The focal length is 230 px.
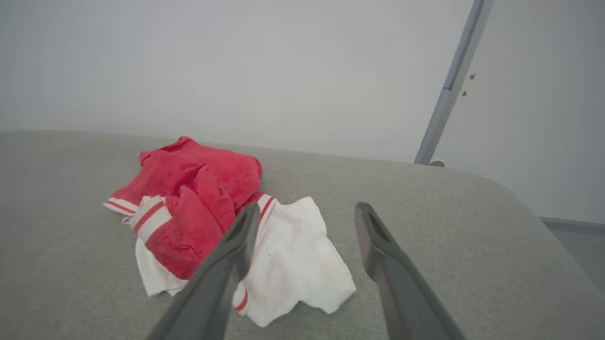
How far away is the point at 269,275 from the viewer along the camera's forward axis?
21.2 centimetres

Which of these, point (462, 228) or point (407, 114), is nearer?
point (462, 228)

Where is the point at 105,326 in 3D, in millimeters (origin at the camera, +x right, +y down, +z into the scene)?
(-161, 129, 185)

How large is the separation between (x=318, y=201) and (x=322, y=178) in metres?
0.053

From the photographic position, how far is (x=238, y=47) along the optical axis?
47.6cm

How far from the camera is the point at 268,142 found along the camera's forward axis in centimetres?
59.7

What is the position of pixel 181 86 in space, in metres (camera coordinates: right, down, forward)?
(-0.272, -0.192, 0.533)

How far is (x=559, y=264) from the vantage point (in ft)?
0.834

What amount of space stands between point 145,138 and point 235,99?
202 mm

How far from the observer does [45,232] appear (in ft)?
0.821

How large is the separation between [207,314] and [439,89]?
56.8 cm

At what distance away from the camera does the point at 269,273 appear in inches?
8.44

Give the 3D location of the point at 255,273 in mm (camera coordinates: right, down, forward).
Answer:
(-40, 94, 211)

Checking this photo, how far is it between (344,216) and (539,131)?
0.651 meters

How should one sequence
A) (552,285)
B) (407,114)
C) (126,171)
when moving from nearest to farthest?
(552,285) → (126,171) → (407,114)

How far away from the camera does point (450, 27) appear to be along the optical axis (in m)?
0.421

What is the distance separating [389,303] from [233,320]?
17.3 centimetres

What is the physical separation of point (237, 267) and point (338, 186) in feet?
0.869

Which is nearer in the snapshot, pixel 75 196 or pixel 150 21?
pixel 75 196

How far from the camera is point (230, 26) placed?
0.454 meters

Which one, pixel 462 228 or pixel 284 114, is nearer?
pixel 462 228

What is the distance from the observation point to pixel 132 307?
7.75 inches

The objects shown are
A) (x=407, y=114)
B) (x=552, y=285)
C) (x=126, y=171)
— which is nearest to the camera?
(x=552, y=285)
